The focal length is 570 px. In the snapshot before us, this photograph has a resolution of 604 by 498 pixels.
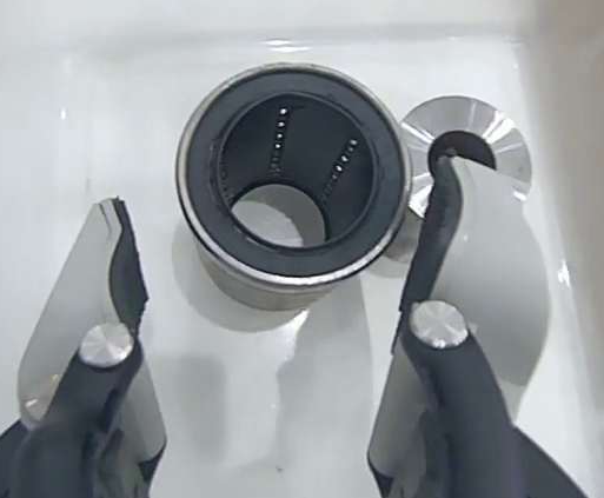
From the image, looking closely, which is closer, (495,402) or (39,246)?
(495,402)

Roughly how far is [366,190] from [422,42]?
0.106 metres

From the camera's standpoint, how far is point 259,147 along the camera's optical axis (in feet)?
0.472

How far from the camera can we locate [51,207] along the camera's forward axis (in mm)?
182

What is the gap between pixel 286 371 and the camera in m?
0.182

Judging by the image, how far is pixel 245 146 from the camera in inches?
5.44

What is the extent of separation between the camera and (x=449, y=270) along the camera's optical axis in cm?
10.1

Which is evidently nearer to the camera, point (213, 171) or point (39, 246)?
point (213, 171)

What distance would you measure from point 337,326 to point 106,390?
0.363ft

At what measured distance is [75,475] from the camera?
0.071m

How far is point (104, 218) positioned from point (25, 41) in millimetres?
112

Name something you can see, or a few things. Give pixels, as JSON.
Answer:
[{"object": "black linear bearing", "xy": [287, 190]}]

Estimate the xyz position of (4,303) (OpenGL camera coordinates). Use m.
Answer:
(-0.094, -0.017, -0.174)

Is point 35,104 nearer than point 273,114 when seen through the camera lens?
No

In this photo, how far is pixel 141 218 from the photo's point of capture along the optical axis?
18.5 centimetres

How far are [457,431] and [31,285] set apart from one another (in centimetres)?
14.7

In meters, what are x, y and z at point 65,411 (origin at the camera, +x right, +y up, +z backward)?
(-0.034, -0.023, -0.079)

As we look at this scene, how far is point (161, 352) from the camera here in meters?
0.179
